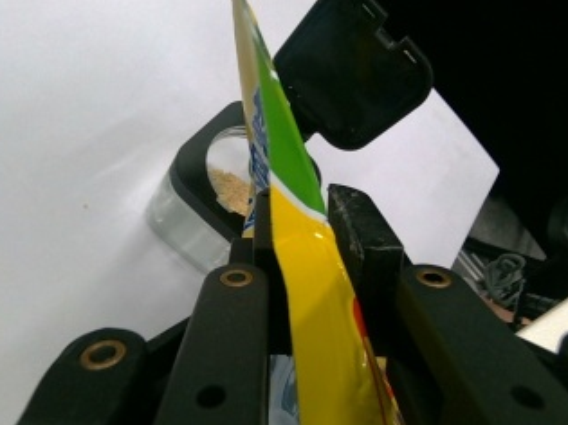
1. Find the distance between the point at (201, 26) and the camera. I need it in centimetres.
34 cm.
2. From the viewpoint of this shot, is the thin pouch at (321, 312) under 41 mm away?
No.
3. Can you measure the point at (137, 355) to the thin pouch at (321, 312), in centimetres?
3 cm.
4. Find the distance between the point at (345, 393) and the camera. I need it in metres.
0.07 m.
